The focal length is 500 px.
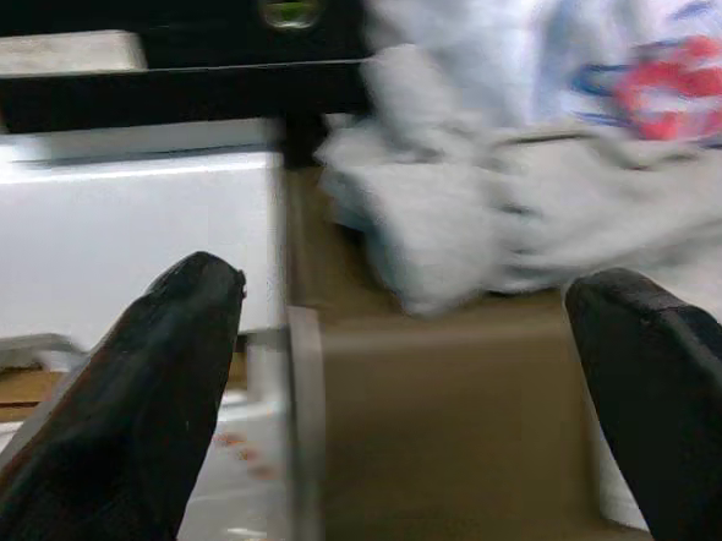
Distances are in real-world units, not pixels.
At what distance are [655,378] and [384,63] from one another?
0.228 metres

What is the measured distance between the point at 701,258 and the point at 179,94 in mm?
277

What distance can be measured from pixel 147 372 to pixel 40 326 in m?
0.335

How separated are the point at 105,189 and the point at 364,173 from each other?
6.55 inches

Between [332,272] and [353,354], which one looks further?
[332,272]

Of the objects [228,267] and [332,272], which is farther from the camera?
[332,272]

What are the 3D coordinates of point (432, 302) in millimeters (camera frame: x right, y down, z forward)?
(30, 14, 212)

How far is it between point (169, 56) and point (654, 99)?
10.84 inches

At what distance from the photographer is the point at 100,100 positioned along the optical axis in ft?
0.827

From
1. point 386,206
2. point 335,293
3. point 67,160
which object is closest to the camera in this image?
point 386,206

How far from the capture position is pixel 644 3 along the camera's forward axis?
0.920 ft

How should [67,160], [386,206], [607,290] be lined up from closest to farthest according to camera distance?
[607,290]
[386,206]
[67,160]

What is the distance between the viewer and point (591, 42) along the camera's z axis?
292 mm

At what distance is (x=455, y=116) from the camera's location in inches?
10.91

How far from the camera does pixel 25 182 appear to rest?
0.912 ft

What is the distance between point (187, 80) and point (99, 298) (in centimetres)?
16.4

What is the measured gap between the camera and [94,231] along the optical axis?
30.3cm

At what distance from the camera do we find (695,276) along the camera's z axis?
0.793ft

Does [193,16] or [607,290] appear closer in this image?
[607,290]

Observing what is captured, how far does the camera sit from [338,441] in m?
0.232

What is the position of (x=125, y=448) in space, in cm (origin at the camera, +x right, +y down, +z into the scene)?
(-2.7, 2.0, 5.8)

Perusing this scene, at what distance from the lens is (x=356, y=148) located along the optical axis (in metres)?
0.301

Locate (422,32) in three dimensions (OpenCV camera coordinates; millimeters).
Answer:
(41, -158, 329)
